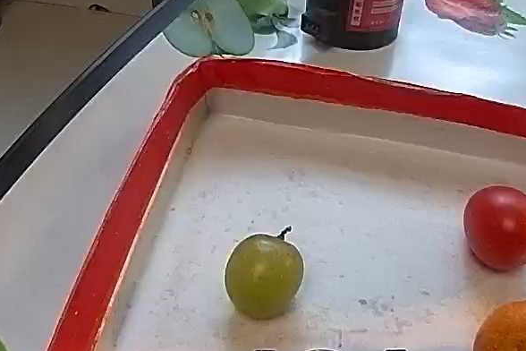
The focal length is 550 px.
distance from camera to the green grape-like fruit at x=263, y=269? The green grape-like fruit at x=263, y=269 sits about 17.9 centimetres away.
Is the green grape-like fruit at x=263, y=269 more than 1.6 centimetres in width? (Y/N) Y
